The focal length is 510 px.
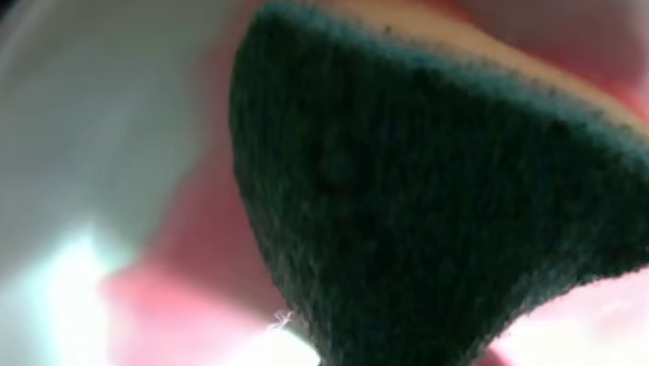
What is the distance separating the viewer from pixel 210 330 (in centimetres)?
10.3

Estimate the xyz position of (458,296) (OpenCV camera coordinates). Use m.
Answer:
(0.018, 0.015, 0.067)

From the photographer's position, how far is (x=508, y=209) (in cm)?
6.7

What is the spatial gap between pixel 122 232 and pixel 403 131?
2.36 inches

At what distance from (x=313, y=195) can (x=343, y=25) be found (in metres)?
0.024

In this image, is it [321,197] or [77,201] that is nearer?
[321,197]

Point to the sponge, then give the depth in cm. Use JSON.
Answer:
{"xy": [463, 218], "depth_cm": 6.6}

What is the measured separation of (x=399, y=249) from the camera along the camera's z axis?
0.066m

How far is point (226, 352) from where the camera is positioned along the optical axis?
0.345 feet

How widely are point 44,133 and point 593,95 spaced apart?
91mm

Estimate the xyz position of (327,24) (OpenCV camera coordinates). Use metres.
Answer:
(0.001, -0.022, 0.073)

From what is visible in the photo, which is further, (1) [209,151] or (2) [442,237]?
(1) [209,151]

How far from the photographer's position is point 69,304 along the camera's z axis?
0.327 feet

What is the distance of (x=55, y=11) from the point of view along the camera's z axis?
0.077 meters

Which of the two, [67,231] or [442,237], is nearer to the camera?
[442,237]

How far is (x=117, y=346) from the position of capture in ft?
0.343

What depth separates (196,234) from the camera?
97mm

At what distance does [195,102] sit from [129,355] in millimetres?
55

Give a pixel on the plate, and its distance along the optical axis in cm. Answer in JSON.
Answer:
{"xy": [11, 310], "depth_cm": 9.8}
